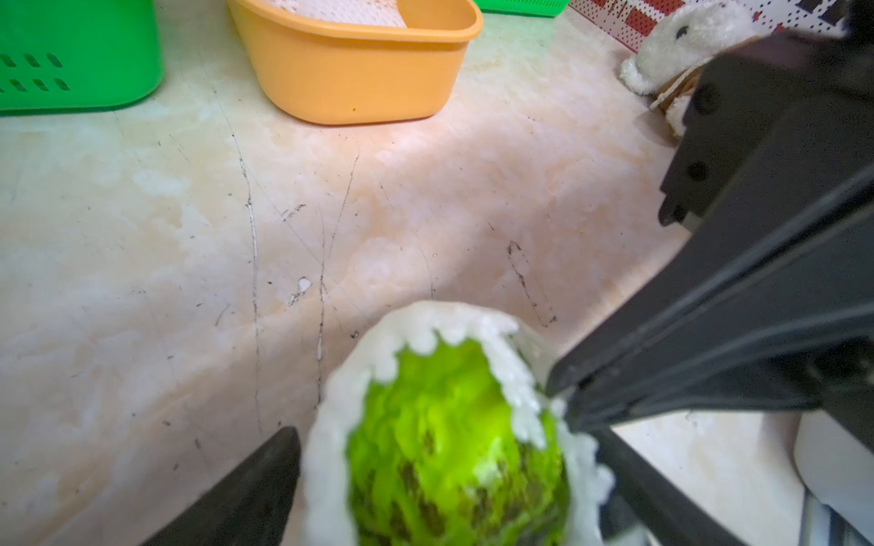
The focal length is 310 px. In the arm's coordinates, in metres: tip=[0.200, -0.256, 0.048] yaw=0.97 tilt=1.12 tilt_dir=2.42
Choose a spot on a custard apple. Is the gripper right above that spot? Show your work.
Custard apple: pixel (454, 448)
Going straight down, the gripper lands at: (442, 443)
Error right in the image ~ -0.005 m (measured parallel to the ground, though from here the point appears right of the landing spot)
Error up in the image ~ -0.006 m
Image right, in the arm's axes = (cos(yaw), sin(yaw)) = (cos(0.97), sin(0.97)) = (0.565, 0.825)
Image up, in the arm's axes = (-sin(yaw), cos(yaw)) = (-0.825, 0.565)
Move = error right * image right + error up * image up = -0.005 * (0.565, 0.825) + (-0.006) * (-0.825, 0.565) = (0.002, -0.008) m
New position = tip + move = (0.200, -0.256) + (0.002, -0.008) = (0.202, -0.264) m
Distance to move = sqrt(0.002**2 + (-0.008)**2) = 0.008 m
Lined up (within 0.02 m)? 0.008 < 0.02, so yes
